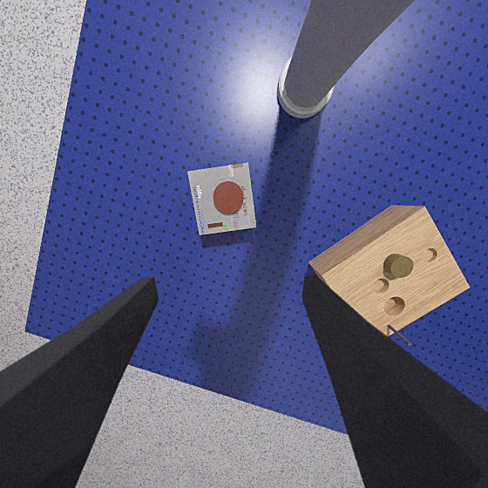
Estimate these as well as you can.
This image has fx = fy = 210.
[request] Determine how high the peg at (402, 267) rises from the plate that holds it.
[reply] 0.7 inches
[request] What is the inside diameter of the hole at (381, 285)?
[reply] 1.1 inches
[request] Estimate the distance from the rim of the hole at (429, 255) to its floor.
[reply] 0.3 inches
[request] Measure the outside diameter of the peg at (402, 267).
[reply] 1.4 inches
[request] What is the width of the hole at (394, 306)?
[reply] 1.4 inches
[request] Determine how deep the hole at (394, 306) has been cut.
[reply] 0.8 inches
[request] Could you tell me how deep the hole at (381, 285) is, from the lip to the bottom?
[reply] 0.4 inches
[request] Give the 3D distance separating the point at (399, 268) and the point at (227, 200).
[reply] 11.3 inches
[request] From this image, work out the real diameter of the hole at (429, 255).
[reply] 0.9 inches
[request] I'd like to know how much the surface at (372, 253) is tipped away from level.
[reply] 0 deg
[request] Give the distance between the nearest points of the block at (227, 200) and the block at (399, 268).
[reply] 5.3 inches
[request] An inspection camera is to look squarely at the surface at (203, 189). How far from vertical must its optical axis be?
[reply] 0 deg
